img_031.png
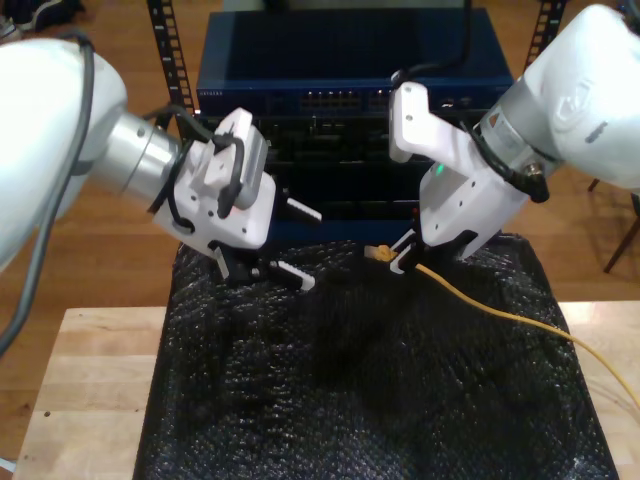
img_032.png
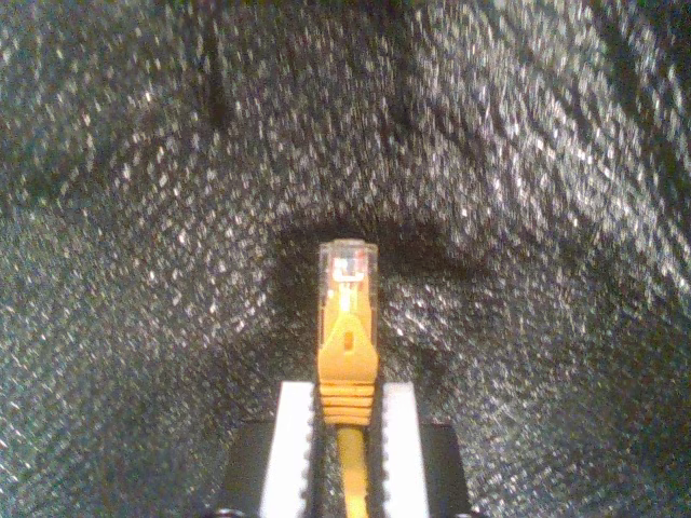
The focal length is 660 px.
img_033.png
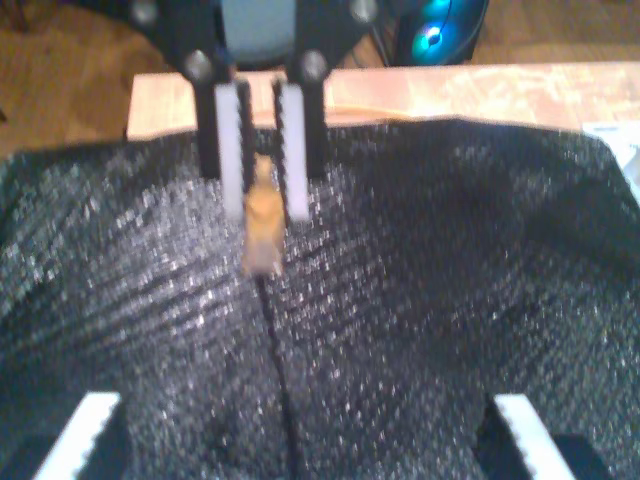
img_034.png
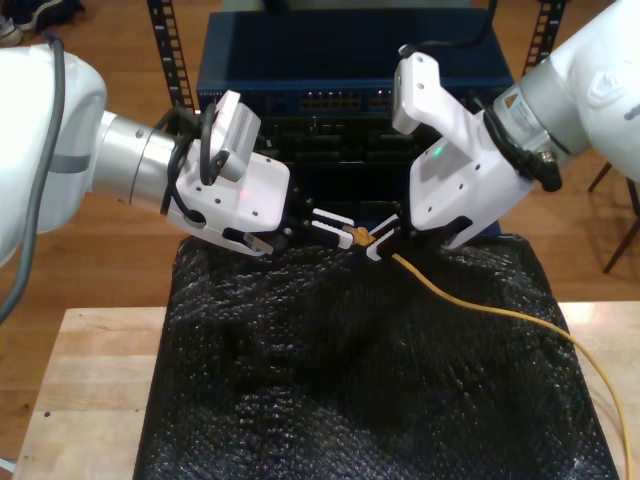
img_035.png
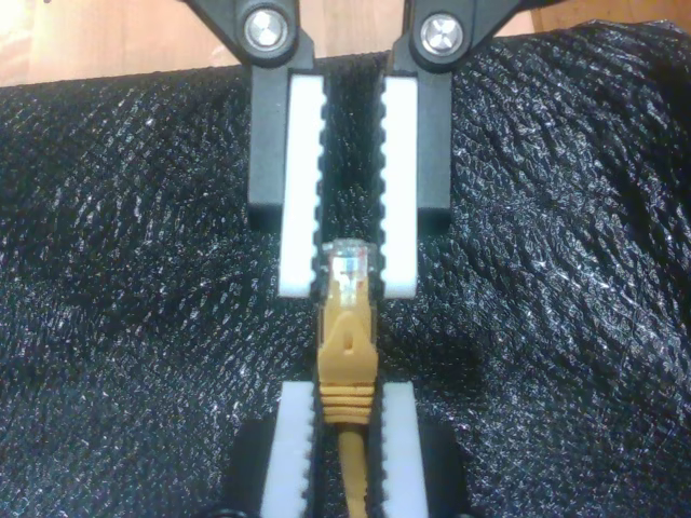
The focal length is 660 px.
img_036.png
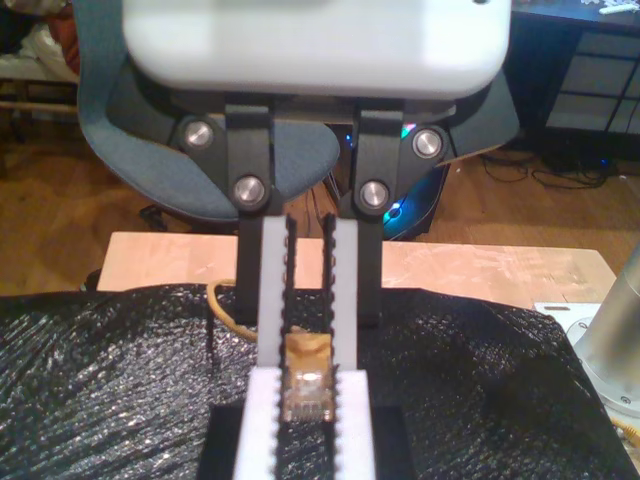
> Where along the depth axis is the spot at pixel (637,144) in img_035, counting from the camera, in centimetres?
42.8 cm.
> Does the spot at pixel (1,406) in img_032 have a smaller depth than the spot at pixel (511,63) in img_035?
Yes.
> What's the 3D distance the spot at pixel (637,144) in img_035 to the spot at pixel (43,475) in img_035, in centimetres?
41.5 cm.
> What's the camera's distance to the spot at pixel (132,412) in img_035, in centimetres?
38.9 cm.
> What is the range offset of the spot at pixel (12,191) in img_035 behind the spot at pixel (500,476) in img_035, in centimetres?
24.3 cm.
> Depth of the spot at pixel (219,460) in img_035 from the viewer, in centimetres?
37.5 cm.
